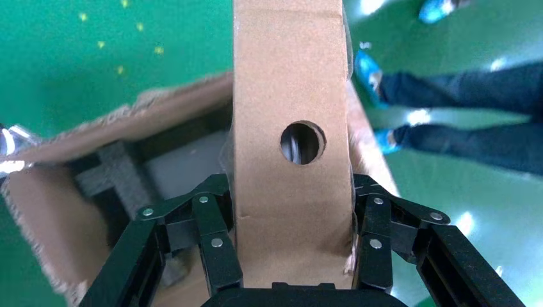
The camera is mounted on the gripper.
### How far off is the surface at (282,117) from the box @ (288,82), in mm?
15 mm

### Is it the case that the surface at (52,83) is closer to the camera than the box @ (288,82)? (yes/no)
No

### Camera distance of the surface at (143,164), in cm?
55.9 cm

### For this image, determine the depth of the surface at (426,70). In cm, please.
111.6 cm

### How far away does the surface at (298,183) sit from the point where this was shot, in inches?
4.5 in

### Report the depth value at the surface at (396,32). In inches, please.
42.0 in

